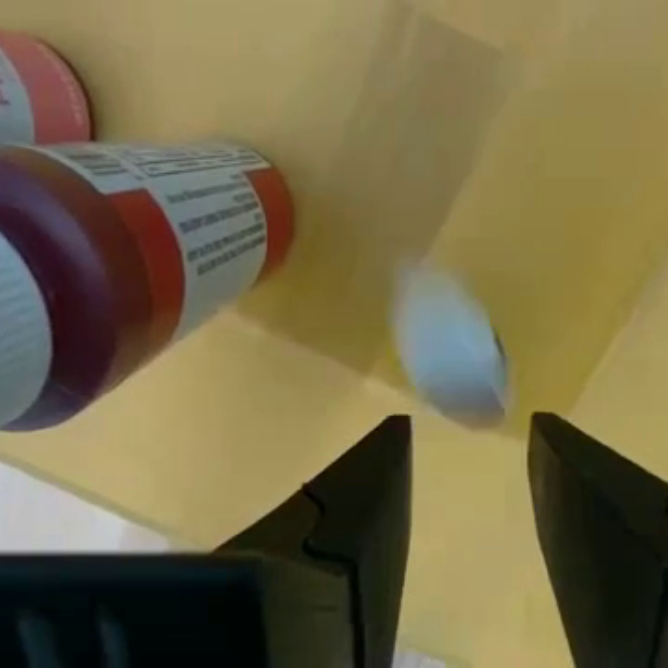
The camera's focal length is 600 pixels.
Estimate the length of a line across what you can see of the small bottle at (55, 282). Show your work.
True size ≈ 3.7 cm
Edge pixels: (52, 148), (59, 422)
Apparent size = √((59 - 52)² + (422 - 148)²) = 274 px
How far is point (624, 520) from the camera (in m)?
0.067
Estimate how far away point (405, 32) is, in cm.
12.5
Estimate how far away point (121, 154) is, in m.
0.094
